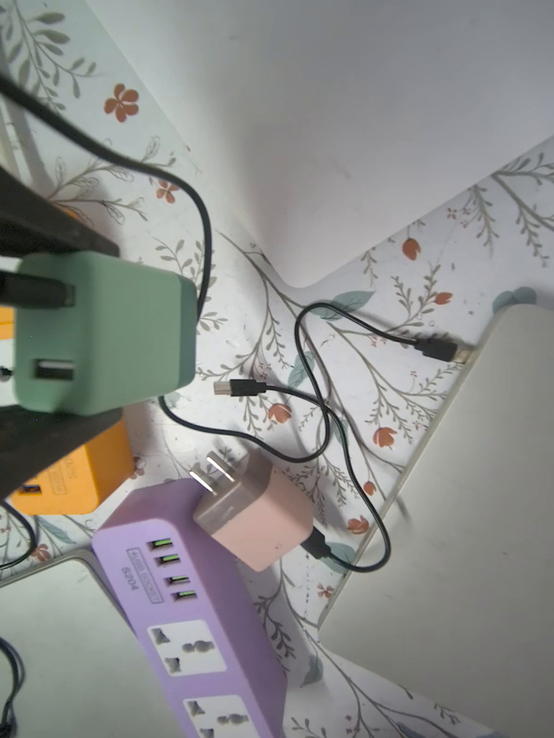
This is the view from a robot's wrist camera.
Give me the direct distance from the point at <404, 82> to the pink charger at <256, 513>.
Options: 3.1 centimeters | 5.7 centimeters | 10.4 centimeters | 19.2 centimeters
19.2 centimeters
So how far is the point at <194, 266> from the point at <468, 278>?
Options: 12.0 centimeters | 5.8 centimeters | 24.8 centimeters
12.0 centimeters
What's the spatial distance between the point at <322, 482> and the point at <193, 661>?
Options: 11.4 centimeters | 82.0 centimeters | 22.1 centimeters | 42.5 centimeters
11.4 centimeters
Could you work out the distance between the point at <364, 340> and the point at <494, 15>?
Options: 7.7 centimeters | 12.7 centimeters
12.7 centimeters
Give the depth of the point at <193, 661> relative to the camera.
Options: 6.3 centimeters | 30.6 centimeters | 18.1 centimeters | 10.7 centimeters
18.1 centimeters
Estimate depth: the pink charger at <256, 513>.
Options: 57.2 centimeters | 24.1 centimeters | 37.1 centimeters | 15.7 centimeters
15.7 centimeters
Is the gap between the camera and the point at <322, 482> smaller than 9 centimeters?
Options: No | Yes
No
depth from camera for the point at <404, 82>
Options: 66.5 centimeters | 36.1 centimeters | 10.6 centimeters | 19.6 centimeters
10.6 centimeters
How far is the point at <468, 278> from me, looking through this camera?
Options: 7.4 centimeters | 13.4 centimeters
13.4 centimeters
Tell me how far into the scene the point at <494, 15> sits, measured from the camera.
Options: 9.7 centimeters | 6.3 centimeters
9.7 centimeters
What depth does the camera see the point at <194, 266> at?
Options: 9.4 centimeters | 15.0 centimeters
15.0 centimeters
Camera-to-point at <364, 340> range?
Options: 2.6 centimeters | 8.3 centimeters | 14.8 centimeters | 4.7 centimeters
14.8 centimeters
